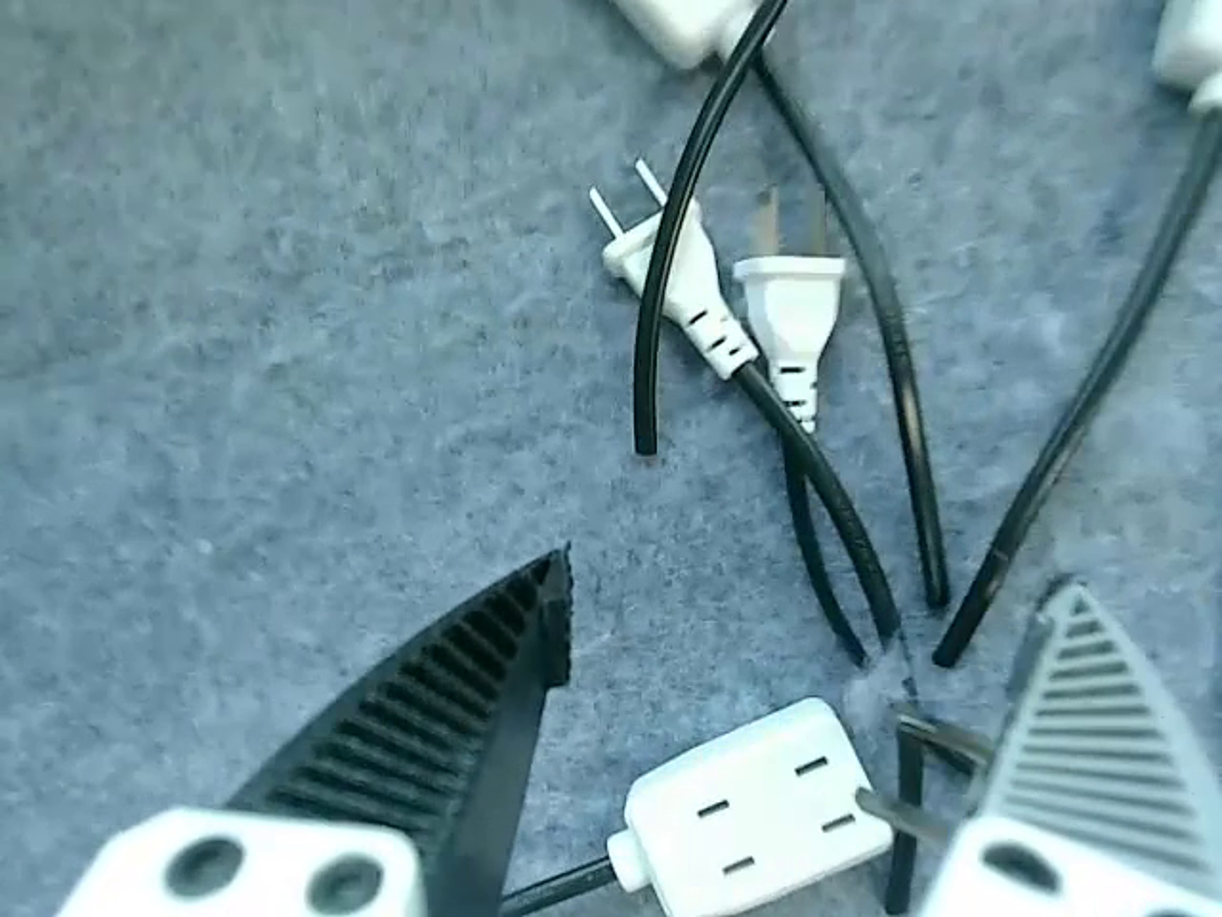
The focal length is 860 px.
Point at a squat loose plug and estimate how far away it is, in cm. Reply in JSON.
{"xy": [793, 308], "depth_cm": 18.1}
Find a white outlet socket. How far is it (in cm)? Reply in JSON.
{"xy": [745, 824], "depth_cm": 17.4}
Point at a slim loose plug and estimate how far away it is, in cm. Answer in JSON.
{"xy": [673, 268], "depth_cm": 18.5}
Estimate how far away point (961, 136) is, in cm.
18.3
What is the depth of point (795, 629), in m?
0.190
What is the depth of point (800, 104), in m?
0.188
